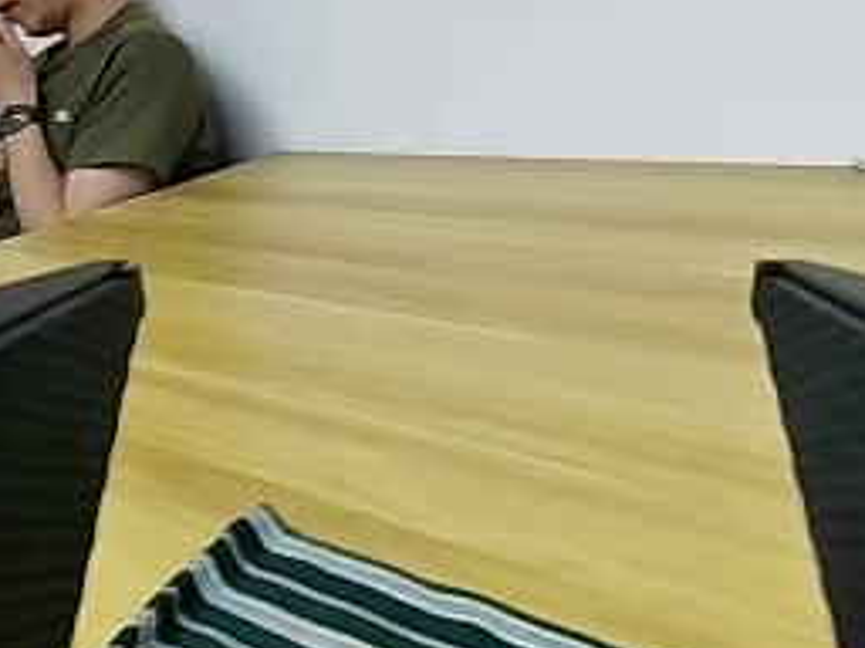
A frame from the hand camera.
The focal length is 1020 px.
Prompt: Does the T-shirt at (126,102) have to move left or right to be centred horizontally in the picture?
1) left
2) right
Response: 2

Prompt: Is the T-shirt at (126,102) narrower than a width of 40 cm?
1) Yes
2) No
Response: 1

